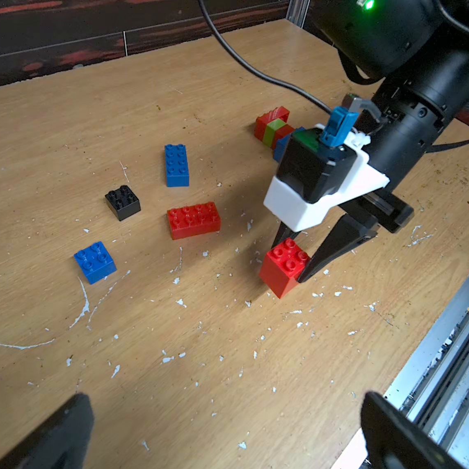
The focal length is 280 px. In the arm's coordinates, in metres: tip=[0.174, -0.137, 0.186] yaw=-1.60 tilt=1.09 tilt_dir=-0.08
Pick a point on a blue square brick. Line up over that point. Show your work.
Blue square brick: at (94, 259)
Going straight down, the gripper lands at: (195, 437)
Offset right in the image ≈ -0.119 m
Offset up in the image ≈ 0.152 m
Image right, in the arm's axes = (cos(yaw), sin(yaw)) = (cos(-1.60), sin(-1.60)) = (-0.029, -1.000)
Image up, in the arm's axes = (-sin(yaw), cos(yaw)) = (1.000, -0.029)
Move = offset right × image right + offset up × image up = -0.119 × (-0.029, -1.000) + 0.152 × (1.000, -0.029) = (0.155, 0.115) m
Target = tip + move = (0.174, -0.137) + (0.155, 0.115) = (0.329, -0.022) m
Distance to move = √(0.155² + 0.115²) = 0.193 m
Lined up before moving (within 0.02 m)? 0.193 ≥ 0.02, so no
